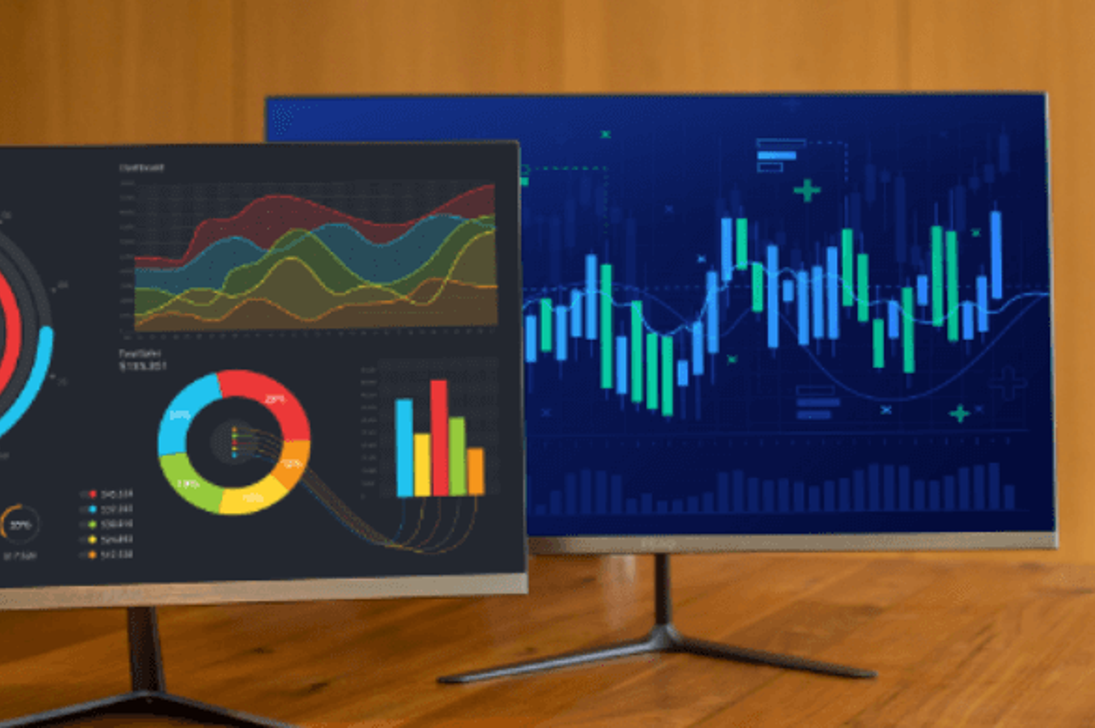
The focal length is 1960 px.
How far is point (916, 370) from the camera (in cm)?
131.7
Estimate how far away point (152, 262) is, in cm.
118.4
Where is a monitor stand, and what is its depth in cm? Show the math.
Pixel: (658, 646)
Opposite edges: (438, 680), (875, 672)
Size in pixels = √((875 - 438)² + (680 - 672)²) = 437 px
Real size ≈ 29.9 cm
Depth = focal length × real size / size in pixels = 1960 × 29.9 / 437 = 134.1 cm
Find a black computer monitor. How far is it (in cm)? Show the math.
Pixel: (772, 312)
Opposite edges: (268, 133), (1052, 402)
Size in pixels = √((1052 - 268)² + (402 - 133)²) = 829 px
Real size ≈ 56.1 cm
Depth = focal length × real size / size in pixels = 1960 × 56.1 / 829 = 132.6 cm
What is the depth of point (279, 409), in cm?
117.9
